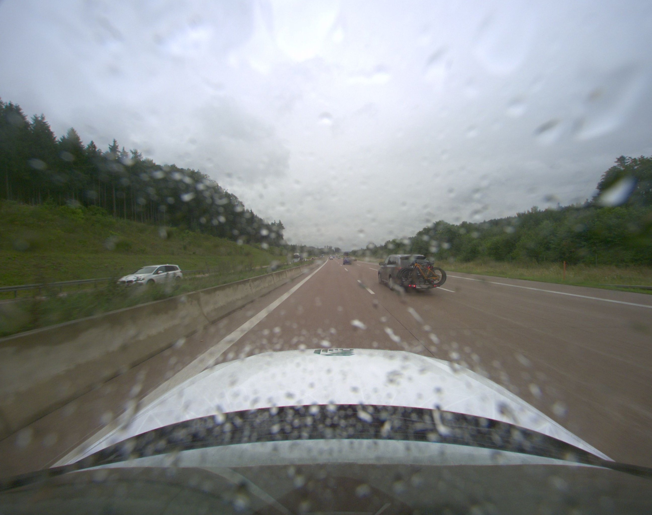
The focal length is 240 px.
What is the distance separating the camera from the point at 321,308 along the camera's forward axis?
7330 millimetres

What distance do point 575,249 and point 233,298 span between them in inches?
1336

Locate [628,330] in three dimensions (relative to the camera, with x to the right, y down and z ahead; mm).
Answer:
(5889, 1452, 4816)

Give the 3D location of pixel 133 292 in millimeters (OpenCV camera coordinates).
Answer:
(-3610, 660, 4478)

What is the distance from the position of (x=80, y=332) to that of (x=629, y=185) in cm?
8321

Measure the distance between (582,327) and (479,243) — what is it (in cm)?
4732

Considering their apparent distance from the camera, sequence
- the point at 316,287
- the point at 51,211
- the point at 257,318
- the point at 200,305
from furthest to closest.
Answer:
1. the point at 51,211
2. the point at 316,287
3. the point at 257,318
4. the point at 200,305

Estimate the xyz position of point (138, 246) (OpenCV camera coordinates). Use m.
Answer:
(-32.98, -1.64, 41.99)

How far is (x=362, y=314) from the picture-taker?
6519 mm

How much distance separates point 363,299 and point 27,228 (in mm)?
46070

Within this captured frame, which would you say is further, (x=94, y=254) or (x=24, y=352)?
(x=94, y=254)

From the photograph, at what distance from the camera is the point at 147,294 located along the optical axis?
4.76 meters

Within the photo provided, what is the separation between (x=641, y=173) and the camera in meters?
47.4

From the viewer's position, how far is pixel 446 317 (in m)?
6.00

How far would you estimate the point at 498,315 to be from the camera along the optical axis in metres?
6.16

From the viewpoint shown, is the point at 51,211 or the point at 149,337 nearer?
the point at 149,337

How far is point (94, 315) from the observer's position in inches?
134

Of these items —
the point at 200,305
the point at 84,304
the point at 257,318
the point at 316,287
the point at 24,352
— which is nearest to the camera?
the point at 24,352

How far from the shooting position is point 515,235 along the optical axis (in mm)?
37153

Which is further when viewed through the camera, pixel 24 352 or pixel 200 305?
pixel 200 305

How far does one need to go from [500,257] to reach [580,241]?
14853mm

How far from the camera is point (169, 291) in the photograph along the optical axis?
5.03 meters

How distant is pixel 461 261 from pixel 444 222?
90.3ft
